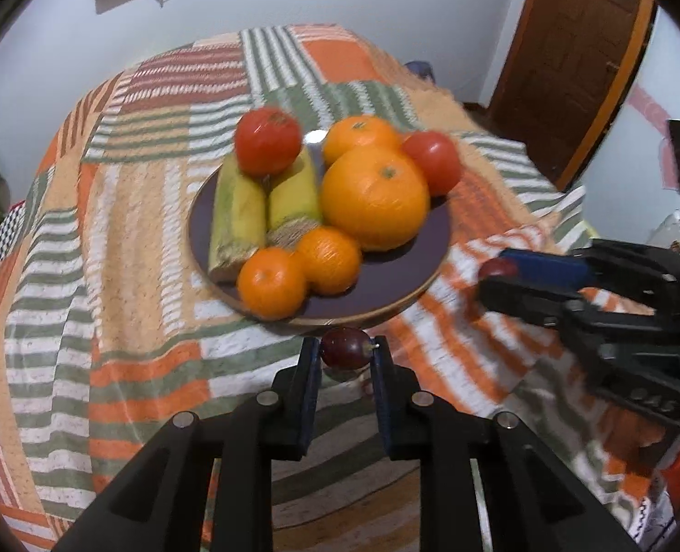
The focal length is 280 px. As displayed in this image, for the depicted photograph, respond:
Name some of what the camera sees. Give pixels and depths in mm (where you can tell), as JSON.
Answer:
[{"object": "brown door", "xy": [571, 66]}, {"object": "dark purple plate", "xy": [392, 281], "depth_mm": 163}, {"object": "dark red grape", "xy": [344, 347], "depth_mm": 112}]

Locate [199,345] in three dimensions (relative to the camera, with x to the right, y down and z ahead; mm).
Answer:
(-79, 39, 141)

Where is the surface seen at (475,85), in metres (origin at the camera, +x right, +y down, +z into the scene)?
(0.971, -1.390, 1.526)

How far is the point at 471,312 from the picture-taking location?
0.16 meters

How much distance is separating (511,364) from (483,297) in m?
0.06

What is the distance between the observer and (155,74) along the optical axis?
0.849 ft

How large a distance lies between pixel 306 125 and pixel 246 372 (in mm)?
258

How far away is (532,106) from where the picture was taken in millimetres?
1300

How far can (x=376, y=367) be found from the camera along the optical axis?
0.10 m

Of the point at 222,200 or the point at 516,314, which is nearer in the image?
the point at 516,314

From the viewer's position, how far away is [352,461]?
11.2 cm

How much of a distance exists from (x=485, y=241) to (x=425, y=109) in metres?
0.28

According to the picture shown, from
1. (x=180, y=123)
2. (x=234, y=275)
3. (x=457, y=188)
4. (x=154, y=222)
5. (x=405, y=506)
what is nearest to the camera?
(x=405, y=506)

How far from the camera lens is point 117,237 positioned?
0.531 feet

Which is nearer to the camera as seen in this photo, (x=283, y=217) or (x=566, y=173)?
(x=283, y=217)

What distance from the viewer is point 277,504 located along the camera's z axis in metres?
0.10

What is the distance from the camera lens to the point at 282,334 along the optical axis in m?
0.15

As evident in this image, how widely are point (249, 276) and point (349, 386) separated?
7.6 centimetres
